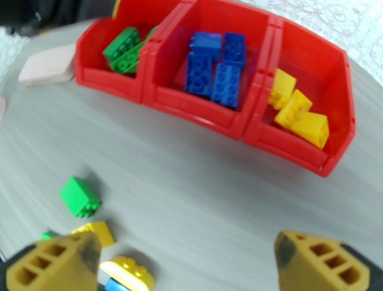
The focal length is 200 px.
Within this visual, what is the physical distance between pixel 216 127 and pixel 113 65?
0.574ft

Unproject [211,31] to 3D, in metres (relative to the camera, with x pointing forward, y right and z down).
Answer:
(0.278, 0.034, -0.183)

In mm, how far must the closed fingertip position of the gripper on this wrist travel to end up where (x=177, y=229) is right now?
134

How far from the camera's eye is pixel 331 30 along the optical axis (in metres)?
0.280

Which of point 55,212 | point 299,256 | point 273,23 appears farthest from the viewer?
point 55,212

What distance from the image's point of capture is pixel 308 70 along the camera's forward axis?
0.262 meters

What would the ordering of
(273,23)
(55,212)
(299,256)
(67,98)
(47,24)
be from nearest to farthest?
(299,256), (47,24), (273,23), (55,212), (67,98)

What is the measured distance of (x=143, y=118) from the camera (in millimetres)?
255

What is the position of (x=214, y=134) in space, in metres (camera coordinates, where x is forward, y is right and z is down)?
(0.245, 0.030, -0.015)

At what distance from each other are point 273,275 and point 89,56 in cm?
38.5

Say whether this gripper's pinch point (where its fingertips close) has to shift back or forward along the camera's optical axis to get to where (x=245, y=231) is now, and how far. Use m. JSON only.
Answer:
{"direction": "forward", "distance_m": 0.120}

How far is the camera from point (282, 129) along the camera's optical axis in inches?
9.43

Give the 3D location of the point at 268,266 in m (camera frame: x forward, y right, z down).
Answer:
(0.194, 0.095, 0.146)

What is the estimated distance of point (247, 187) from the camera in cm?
22.5

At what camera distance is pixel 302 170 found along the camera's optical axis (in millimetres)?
226

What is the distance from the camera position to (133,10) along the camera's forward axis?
0.887 ft

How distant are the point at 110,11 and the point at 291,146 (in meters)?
0.217

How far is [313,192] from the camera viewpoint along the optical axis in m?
0.217

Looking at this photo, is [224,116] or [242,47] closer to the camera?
[224,116]

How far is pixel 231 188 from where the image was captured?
225mm

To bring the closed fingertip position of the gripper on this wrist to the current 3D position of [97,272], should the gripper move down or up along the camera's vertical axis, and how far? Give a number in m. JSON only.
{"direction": "down", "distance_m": 0.018}

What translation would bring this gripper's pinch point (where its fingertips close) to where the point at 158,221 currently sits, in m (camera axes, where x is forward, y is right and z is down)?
(0.128, -0.039, 0.038)

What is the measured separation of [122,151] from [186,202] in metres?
0.103

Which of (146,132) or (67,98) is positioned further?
(67,98)

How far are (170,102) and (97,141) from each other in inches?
4.54

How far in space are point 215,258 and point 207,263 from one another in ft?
0.039
